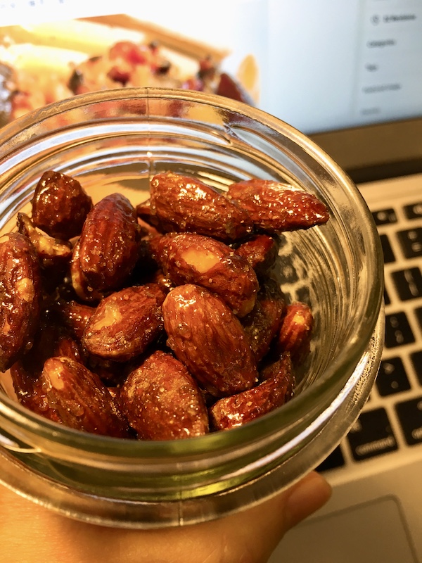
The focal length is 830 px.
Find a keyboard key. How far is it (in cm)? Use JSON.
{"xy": [371, 435], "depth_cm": 33.3}
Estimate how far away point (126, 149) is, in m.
0.292
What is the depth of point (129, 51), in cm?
37.9
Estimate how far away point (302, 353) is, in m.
0.254
